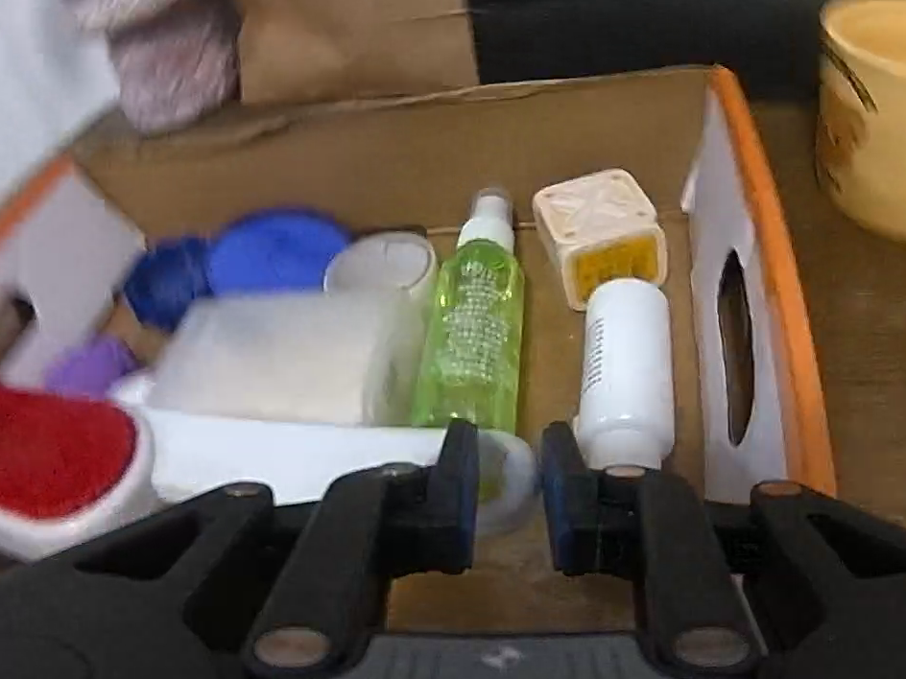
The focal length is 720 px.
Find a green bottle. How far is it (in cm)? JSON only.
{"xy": [468, 372], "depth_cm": 21.2}
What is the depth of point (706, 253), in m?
0.246
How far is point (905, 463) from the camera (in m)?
0.189
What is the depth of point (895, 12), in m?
0.270
